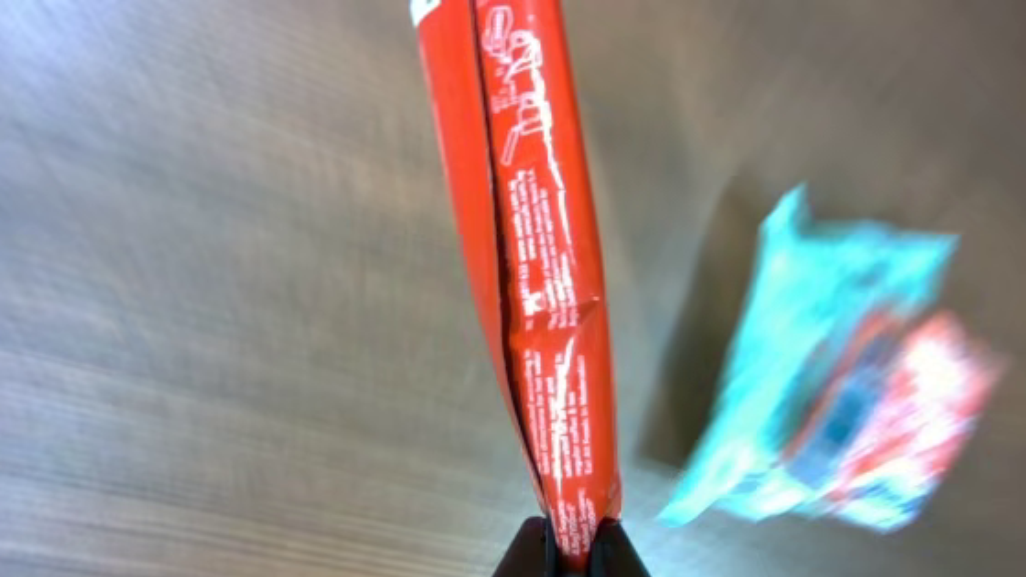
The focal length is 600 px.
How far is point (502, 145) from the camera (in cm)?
7.6
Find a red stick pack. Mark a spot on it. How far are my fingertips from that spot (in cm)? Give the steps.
Where the fingertips would meet: pixel (574, 546), depth ≈ 9.5 cm
Red stick pack: pixel (490, 39), depth ≈ 7.4 cm
Forward = object depth - fingertip depth = 7.4 - 9.5 = -2.1 cm
Right of the fingertips ≈ -1.0 cm
Down from the fingertips ≈ -7.1 cm
Total distance = √(forward² + right² + down²) = √((-2.1)² + (-1.0)² + (-7.1)²) = 7.5 cm
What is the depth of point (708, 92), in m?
0.209
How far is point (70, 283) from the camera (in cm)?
18.1
